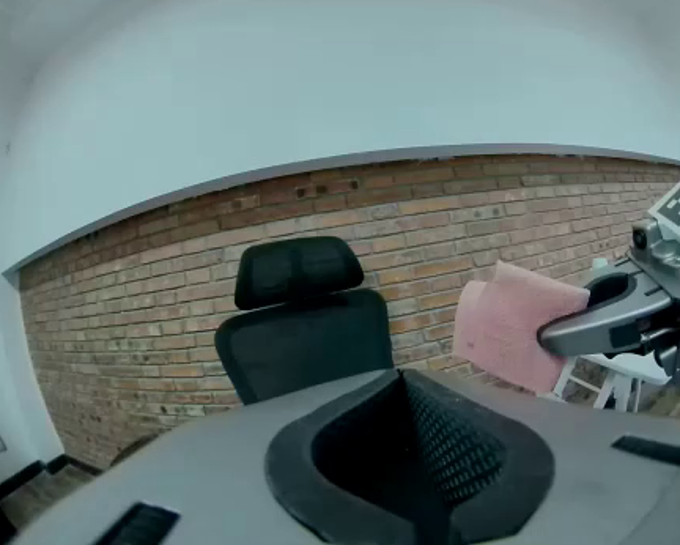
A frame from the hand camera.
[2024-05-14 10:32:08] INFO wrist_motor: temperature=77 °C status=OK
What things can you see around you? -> Office chair, brick wall, pink cloth, robot gripper, white furniture
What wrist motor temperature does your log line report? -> 77 °C
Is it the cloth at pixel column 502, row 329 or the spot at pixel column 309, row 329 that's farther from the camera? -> the spot at pixel column 309, row 329
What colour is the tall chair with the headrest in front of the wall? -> Black
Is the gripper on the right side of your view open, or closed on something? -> Closed on something
